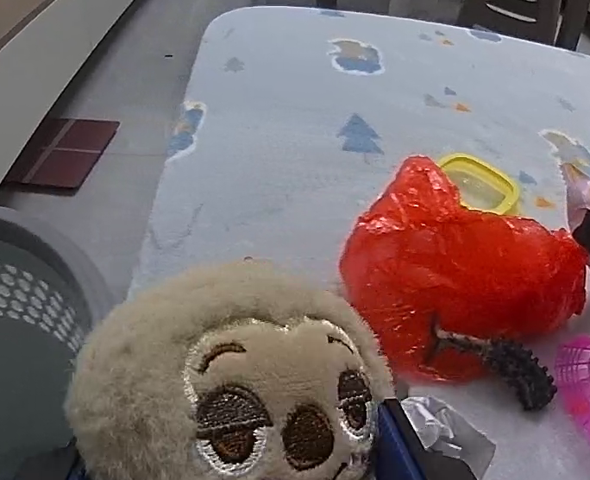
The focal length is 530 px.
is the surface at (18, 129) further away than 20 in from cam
Yes

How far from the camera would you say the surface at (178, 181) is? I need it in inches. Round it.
13

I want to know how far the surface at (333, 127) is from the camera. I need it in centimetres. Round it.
41

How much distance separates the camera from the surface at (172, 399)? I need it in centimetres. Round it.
8

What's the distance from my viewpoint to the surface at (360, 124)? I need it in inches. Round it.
16

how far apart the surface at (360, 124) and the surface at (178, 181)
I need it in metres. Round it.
0.16

